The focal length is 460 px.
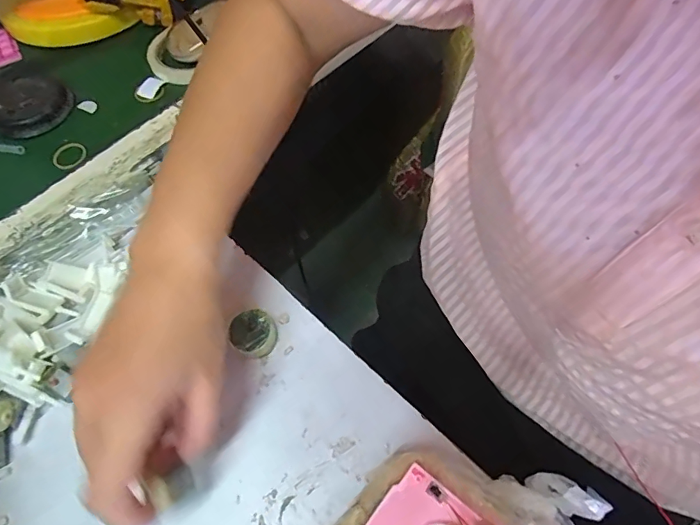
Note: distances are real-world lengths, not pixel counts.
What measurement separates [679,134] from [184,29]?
1.527 feet

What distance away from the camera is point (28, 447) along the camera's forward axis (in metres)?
0.299

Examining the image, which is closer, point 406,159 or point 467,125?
point 467,125

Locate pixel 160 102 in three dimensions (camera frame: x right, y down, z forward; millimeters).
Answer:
(-197, -165, 464)

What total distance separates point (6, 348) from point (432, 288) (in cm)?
30.3

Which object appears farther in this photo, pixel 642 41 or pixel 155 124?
pixel 155 124

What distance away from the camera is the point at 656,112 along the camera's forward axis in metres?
0.191

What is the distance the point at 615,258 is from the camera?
226 millimetres

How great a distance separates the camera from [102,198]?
15.08 inches

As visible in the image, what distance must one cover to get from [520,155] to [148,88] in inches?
15.67

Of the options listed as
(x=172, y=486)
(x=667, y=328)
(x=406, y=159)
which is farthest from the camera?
(x=406, y=159)

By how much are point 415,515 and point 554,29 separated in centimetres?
24.7

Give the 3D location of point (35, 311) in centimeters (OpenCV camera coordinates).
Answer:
(-23.2, 3.6, 32.5)

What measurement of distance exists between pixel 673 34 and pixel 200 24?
17.64 inches

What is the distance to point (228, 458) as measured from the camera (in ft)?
0.981

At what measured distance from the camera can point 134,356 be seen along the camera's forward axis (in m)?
0.222

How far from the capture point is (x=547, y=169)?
22.1 cm

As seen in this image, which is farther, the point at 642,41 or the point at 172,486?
the point at 172,486

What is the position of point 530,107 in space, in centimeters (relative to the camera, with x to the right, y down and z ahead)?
(7.6, -6.6, 20.2)

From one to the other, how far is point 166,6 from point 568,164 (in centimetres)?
47.2

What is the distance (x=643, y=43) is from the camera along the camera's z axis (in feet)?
0.568

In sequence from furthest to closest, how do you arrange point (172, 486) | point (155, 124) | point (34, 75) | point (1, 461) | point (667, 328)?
point (34, 75) → point (155, 124) → point (1, 461) → point (172, 486) → point (667, 328)

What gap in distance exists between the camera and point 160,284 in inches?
9.49
